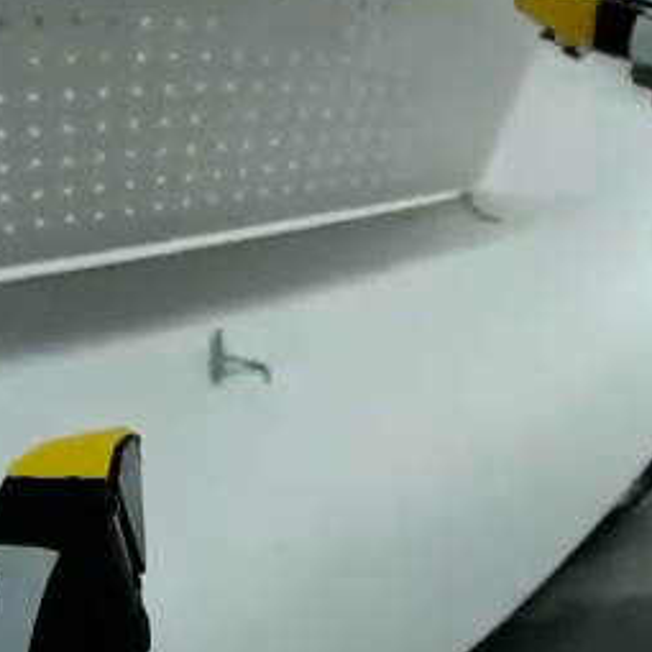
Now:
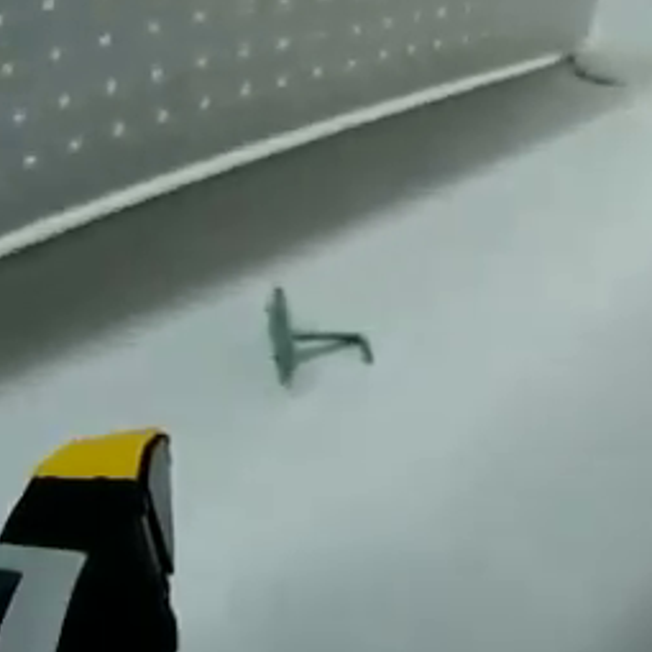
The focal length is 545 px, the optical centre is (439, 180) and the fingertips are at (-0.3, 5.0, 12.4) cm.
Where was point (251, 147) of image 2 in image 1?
[214, 235]
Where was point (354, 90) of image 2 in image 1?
[293, 200]
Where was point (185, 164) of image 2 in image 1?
[165, 239]
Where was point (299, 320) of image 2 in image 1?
[229, 350]
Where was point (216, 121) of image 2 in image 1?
[191, 213]
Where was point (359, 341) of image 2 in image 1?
[264, 368]
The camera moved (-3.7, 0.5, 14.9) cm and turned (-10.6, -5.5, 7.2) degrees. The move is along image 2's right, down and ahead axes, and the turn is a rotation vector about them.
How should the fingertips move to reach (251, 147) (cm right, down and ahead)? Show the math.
Same point in image 1: (214, 235)
Lens distortion: too large to triangulate
Depth by eye ≈ 32.5 cm
Right of the camera ≈ -11.7 cm
Down from the camera ≈ -2.1 cm
From the fingertips = (right, down, depth) − fingertips = (-11.7, -2.1, 32.5) − (-0.3, 5.0, 12.4) = (-11.4, -7.1, 20.1) cm
Would closing now pinch that exact spot? no
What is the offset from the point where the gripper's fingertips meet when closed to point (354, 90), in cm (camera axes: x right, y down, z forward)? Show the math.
Same point in image 1: (293, 200)
Lens distortion: too large to triangulate
Depth by eye ≈ 36.2 cm
Right of the camera ≈ -5.8 cm
Down from the camera ≈ -6.1 cm
From the fingertips = (right, down, depth) − fingertips = (-5.8, -6.1, 36.2) − (-0.3, 5.0, 12.4) = (-5.5, -11.1, 23.8) cm
Would closing now pinch that exact spot? no
